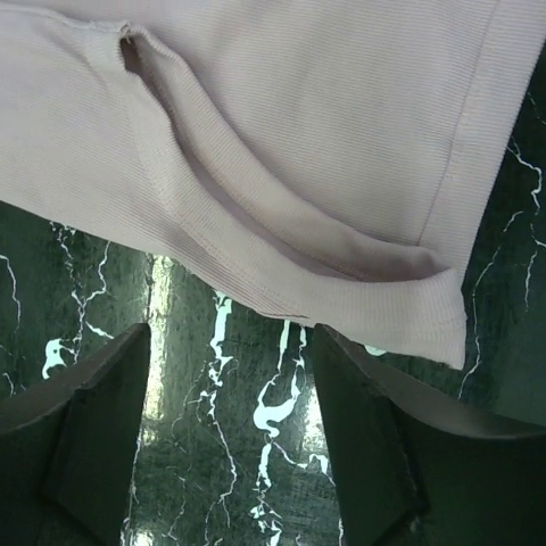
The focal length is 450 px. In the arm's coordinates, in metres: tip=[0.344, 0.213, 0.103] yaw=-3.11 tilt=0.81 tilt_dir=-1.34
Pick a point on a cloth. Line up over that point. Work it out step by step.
Cloth: at (302, 148)
Spot straight below the gripper: (261, 306)
Gap right in the image ≈ 0.018 m
Gap up in the image ≈ 0.078 m
Image right, in the arm's axes = (cos(yaw), sin(yaw)) = (cos(-3.11), sin(-3.11)) = (-1.000, -0.032)
Image up, in the arm's axes = (-sin(yaw), cos(yaw)) = (0.032, -1.000)
Move = gap right × image right + gap up × image up = 0.018 × (-1.000, -0.032) + 0.078 × (0.032, -1.000) = (-0.016, -0.079) m
New position = tip + move = (0.344, 0.213) + (-0.016, -0.079) = (0.328, 0.134) m
Distance to move = √((-0.016)² + (-0.079)²) = 0.081 m
Lined up before the move (within 0.02 m)? 0.081 ≥ 0.02, so no
